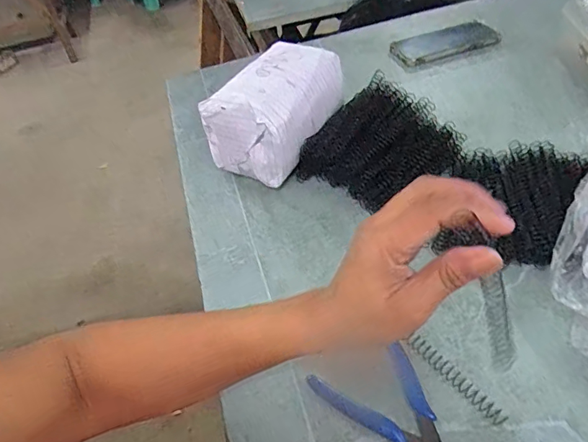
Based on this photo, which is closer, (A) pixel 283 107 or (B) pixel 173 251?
(A) pixel 283 107

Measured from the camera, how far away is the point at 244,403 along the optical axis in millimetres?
390

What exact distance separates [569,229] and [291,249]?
10.59 inches

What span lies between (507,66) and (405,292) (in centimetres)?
63.5

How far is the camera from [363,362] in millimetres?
390

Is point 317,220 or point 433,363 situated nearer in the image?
point 433,363

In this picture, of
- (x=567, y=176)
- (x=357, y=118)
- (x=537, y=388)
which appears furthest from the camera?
(x=357, y=118)

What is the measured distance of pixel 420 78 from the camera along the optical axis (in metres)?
0.744

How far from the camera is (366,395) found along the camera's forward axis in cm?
37.3

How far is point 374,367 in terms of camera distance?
0.385 metres

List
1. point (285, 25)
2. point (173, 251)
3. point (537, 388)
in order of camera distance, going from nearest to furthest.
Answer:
point (537, 388) < point (285, 25) < point (173, 251)

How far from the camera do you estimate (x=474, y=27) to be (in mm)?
827

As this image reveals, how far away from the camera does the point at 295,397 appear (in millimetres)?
385

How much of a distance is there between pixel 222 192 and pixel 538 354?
39.4cm

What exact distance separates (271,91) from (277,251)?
0.606 ft

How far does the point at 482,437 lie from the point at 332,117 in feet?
1.304

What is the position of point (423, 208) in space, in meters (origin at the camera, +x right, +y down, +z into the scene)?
(0.071, -0.007, 0.250)

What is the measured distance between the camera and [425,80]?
739mm

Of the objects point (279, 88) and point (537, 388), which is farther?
point (279, 88)

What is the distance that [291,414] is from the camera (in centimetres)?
37.4

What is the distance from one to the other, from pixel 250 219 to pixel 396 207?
1.005 ft

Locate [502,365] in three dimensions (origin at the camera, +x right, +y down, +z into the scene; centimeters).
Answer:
(17.1, 11.9, 37.8)

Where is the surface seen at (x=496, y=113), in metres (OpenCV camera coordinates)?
(0.291, -0.154, 0.660)
